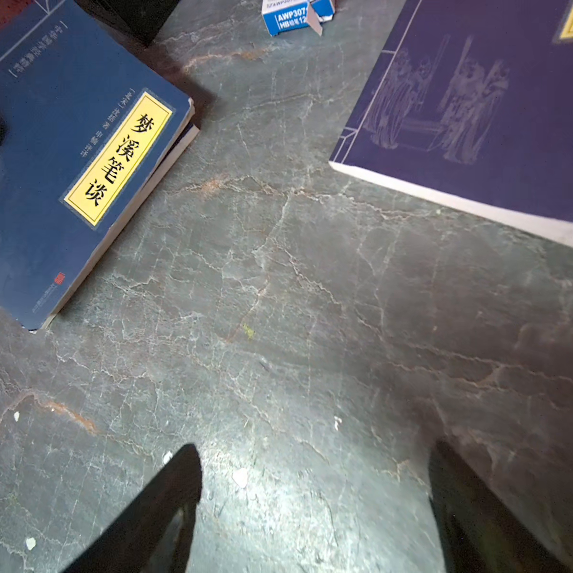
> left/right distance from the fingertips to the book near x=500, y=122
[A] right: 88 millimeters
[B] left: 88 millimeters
A
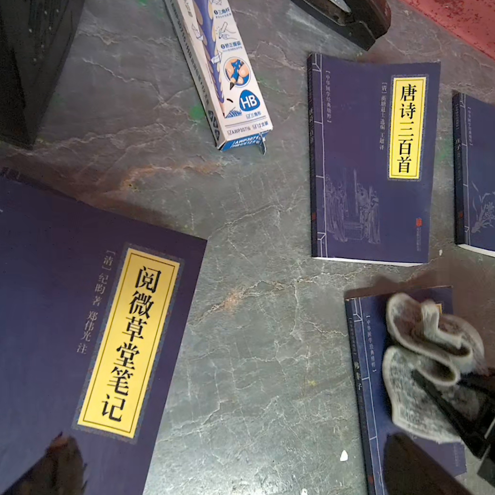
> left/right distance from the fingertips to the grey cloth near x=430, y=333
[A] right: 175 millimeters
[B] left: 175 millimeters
A
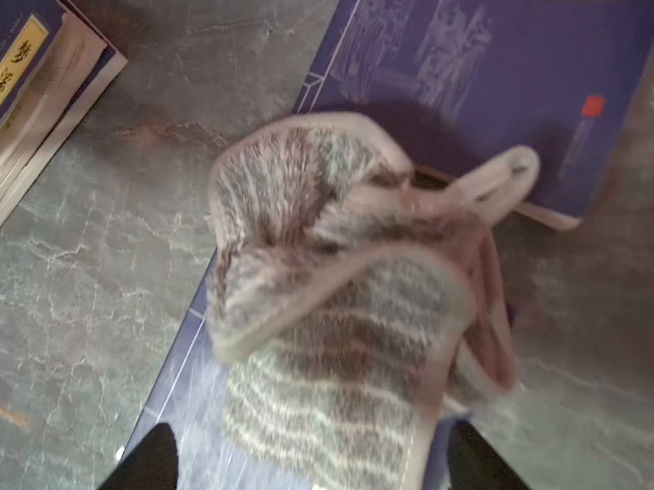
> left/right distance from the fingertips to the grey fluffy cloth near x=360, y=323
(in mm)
right: 17 millimeters
